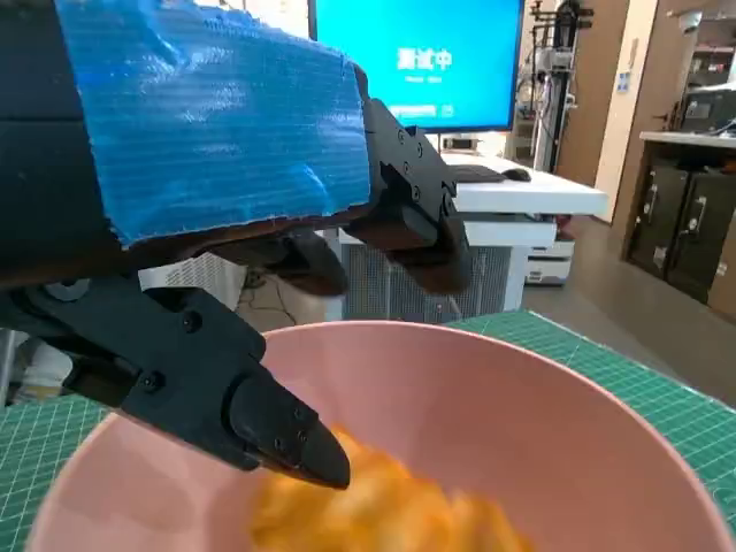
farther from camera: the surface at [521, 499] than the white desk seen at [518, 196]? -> Nope.
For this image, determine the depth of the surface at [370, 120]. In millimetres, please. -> About 97 mm.
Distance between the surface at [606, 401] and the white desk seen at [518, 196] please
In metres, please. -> Around 0.869 m, point to point.
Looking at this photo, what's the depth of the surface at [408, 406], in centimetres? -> The camera is 26.1 cm from the surface at [408, 406].
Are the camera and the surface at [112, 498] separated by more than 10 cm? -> Yep.
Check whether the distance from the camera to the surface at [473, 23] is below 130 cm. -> Yep.
